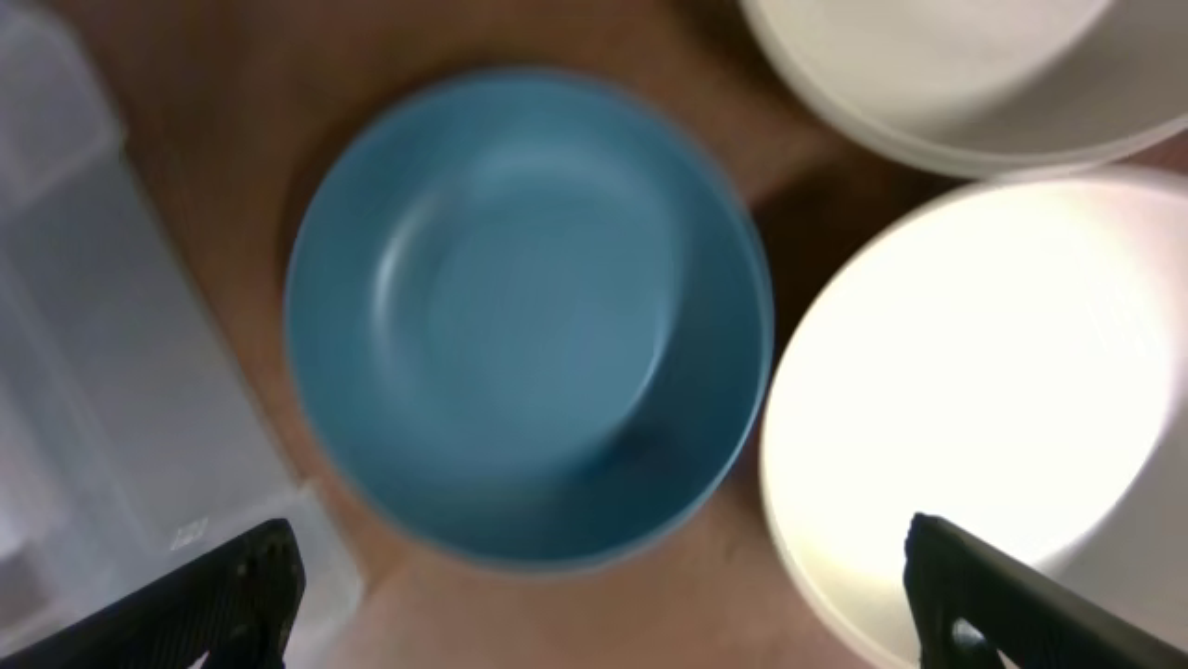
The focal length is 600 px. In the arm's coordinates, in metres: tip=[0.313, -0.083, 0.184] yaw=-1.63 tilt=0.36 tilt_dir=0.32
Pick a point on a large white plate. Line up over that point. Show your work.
Large white plate: at (984, 409)
Going straight down, the gripper lands at: (648, 369)
Gap right in the image ≈ 0.149 m
Gap up in the image ≈ -0.013 m
Image right, in the arm's axes = (cos(yaw), sin(yaw)) = (cos(-1.63), sin(-1.63)) = (-0.059, -0.998)
Image up, in the arm's axes = (-sin(yaw), cos(yaw)) = (0.998, -0.059)
Move = gap right × image right + gap up × image up = 0.149 × (-0.059, -0.998) + (-0.013) × (0.998, -0.059) = (-0.022, -0.148) m
New position = tip + move = (0.313, -0.083) + (-0.022, -0.148) = (0.291, -0.231) m
Distance to move = √((-0.022)² + (-0.148)²) = 0.150 m
Already lined up (within 0.02 m)? 0.150 ≥ 0.02, so no
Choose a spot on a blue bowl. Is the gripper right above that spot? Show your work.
Blue bowl: at (529, 316)
Going straight down, the gripper lands at: (648, 369)
Gap right in the image ≈ -0.057 m
Gap up in the image ≈ 0.024 m
Image right, in the arm's axes = (cos(yaw), sin(yaw)) = (cos(-1.63), sin(-1.63)) = (-0.059, -0.998)
Image up, in the arm's axes = (-sin(yaw), cos(yaw)) = (0.998, -0.059)
Move = gap right × image right + gap up × image up = -0.057 × (-0.059, -0.998) + 0.024 × (0.998, -0.059) = (0.027, 0.055) m
New position = tip + move = (0.313, -0.083) + (0.027, 0.055) = (0.340, -0.028) m
Distance to move = √(0.027² + 0.055²) = 0.061 m
Lined up (within 0.02 m)? 0.061 ≥ 0.02, so no
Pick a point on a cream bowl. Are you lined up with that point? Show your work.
Cream bowl: at (947, 75)
Going straight down, the gripper lands at: (648, 369)
Gap right in the image ≈ 0.124 m
Gap up in the image ≈ 0.130 m
Image right, in the arm's axes = (cos(yaw), sin(yaw)) = (cos(-1.63), sin(-1.63)) = (-0.059, -0.998)
Image up, in the arm's axes = (-sin(yaw), cos(yaw)) = (0.998, -0.059)
Move = gap right × image right + gap up × image up = 0.124 × (-0.059, -0.998) + 0.130 × (0.998, -0.059) = (0.122, -0.131) m
New position = tip + move = (0.313, -0.083) + (0.122, -0.131) = (0.435, -0.214) m
Distance to move = √(0.122² + (-0.131)²) = 0.179 m
Lined up (within 0.02 m)? 0.179 ≥ 0.02, so no
